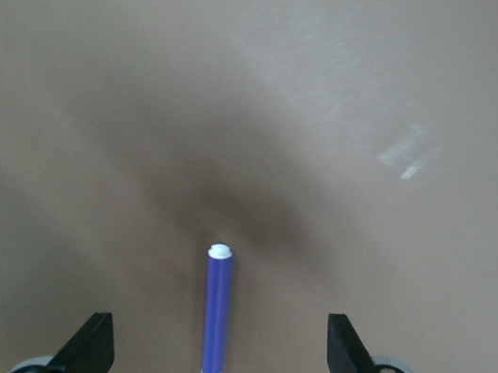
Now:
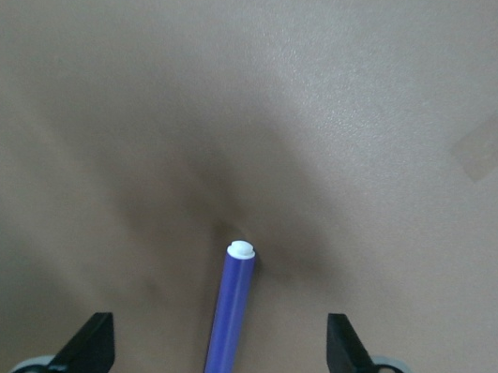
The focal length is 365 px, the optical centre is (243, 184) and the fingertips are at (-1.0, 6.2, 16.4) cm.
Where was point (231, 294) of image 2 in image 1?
[215, 290]
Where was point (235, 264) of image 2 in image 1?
[216, 264]
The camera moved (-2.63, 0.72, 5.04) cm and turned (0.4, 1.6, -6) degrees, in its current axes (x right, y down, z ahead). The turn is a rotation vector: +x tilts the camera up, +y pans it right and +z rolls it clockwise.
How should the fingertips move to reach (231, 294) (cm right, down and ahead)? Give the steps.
Match in image 1: (215, 290)
Lens distortion: small
Corrected for the turn = (215, 290) rotated by (-0.4, -1.6, 6) degrees = (194, 289)
Shift in x = 194 - 231 = -37 px
Pixels from centre = 194 - 243 = -49 px
Depth = (focal length * move right - pixels from centre * move ahead) / shift = (365 * (-2.63) - (-49) * 5.04) / (-37) = (-959.95 - (-246.96)) / (-37) = -712.99 / (-37) = 19.3 cm
Right of the camera = (x - centre x) * depth / focal length = (231 - 243) * 19.3 / 365 = -0.6 cm
Down from the camera = (y - centre y) * depth / focal length = (294 - 184) * 19.3 / 365 = 5.8 cm
From the fingertips = (right, down, depth) - fingertips = (-0.6, 5.8, 19.3) - (-1.0, 6.2, 16.4) = (0.4, -0.4, 2.9) cm
Between the fingers? no
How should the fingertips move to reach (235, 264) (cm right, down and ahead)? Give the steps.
Match in image 1: (216, 264)
Lens distortion: small
Corrected for the turn = (216, 264) rotated by (-0.4, -1.6, 6) degrees = (197, 263)
Shift in x = 197 - 235 = -38 px
Pixels from centre = 197 - 243 = -46 px
Depth = (focal length * move right - pixels from centre * move ahead) / shift = (365 * (-2.63) - (-46) * 5.04) / (-38) = (-959.95 - (-231.84)) / (-38) = -728.11 / (-38) = 19.2 cm
Right of the camera = (x - centre x) * depth / focal length = (235 - 243) * 19.2 / 365 = -0.4 cm
Down from the camera = (y - centre y) * depth / focal length = (264 - 184) * 19.2 / 365 = 4.2 cm
From the fingertips = (right, down, depth) - fingertips = (-0.4, 4.2, 19.2) - (-1.0, 6.2, 16.4) = (0.6, -2.0, 2.8) cm
Between the fingers? no
